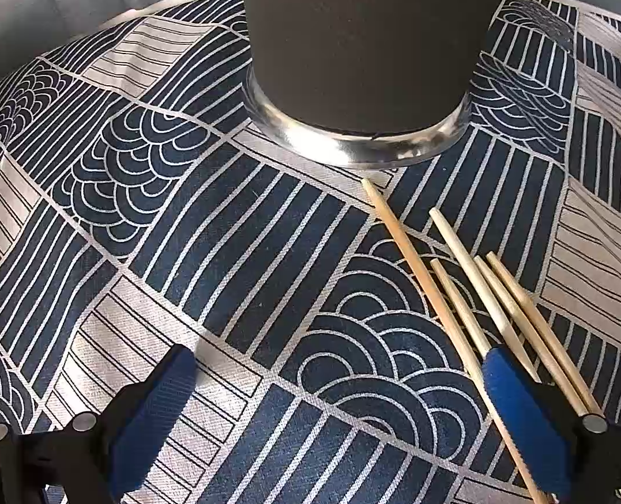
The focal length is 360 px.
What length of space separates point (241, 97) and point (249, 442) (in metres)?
0.151

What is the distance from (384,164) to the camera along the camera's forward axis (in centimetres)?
14.2

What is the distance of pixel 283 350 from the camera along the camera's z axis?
11.2cm

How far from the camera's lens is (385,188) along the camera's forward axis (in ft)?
0.452

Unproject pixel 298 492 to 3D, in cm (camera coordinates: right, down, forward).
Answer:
(-0.5, 7.5, 9.3)

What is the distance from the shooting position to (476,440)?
9.6cm

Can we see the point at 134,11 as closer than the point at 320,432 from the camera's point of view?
No

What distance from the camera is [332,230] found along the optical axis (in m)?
0.130

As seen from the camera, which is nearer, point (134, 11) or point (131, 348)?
point (131, 348)

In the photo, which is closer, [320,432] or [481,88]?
[320,432]

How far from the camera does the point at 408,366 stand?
0.109 m

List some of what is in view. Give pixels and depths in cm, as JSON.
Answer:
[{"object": "tumbler", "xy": [372, 18], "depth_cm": 9.0}, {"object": "blue-and-white cloth", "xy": [223, 277], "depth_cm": 12.4}, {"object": "chopsticks", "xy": [461, 308], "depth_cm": 11.5}]

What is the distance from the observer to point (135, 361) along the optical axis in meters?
0.111

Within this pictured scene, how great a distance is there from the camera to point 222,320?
117mm

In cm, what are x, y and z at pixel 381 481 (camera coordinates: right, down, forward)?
(2.1, 7.3, 9.3)

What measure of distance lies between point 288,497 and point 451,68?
0.159 metres

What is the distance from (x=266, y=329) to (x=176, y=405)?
39 millimetres

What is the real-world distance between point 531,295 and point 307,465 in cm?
10.2
